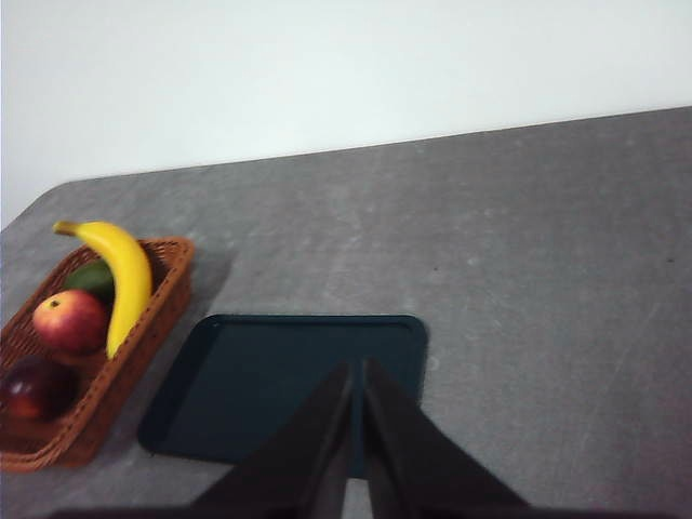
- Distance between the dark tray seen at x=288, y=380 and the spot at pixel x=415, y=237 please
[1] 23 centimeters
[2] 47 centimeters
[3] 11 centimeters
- 1
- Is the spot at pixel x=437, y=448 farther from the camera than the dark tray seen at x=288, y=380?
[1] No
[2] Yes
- 1
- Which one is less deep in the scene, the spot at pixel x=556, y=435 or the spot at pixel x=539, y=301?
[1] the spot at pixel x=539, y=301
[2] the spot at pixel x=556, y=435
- 2
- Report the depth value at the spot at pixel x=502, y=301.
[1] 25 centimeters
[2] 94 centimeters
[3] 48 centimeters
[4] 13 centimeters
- 3
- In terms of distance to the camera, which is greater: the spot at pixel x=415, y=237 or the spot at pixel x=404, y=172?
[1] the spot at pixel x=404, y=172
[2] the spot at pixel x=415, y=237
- 1
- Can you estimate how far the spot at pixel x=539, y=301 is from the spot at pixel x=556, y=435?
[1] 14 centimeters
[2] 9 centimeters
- 1
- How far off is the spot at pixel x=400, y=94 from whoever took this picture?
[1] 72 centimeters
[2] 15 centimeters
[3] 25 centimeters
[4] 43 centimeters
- 1
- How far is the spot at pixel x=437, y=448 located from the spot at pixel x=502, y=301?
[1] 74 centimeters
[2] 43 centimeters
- 2
